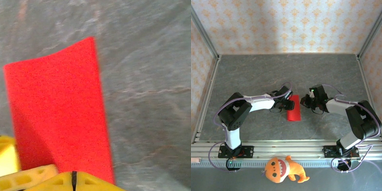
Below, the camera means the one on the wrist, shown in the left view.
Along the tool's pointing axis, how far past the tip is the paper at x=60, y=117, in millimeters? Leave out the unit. 58
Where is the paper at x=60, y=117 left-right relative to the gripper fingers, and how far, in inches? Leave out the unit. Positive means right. -0.5
